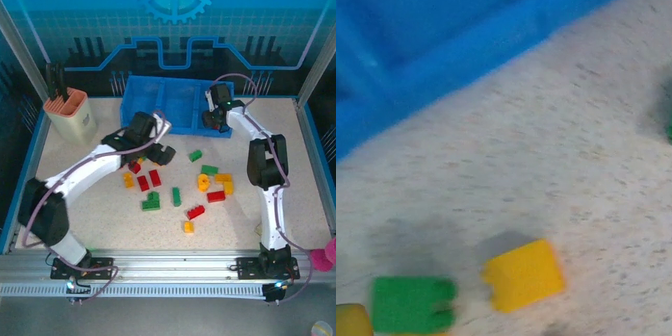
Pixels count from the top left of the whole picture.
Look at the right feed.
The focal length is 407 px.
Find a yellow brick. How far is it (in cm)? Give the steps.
Pixel: (525, 275)
Opposite edges: (491, 289), (558, 262)
Size in pixels = √((558 - 491)² + (289 - 262)²) = 72 px
Actual size ≈ 4.0 cm
Depth = focal length × actual size / size in pixels = 407 × 4.0 / 72 = 22.6 cm
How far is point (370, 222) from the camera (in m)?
0.277
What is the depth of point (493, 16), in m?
0.247
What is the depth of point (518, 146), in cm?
28.2
